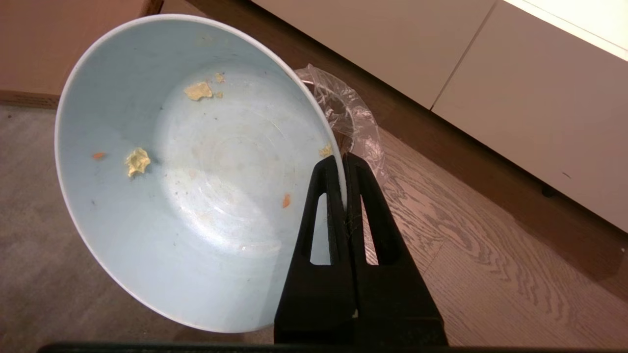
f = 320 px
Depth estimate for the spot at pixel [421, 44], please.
62.2 centimeters
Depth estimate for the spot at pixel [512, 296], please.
70.4 centimeters
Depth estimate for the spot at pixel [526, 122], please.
59.7 centimeters
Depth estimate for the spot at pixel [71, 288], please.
68.3 centimeters
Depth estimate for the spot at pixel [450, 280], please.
71.2 centimeters
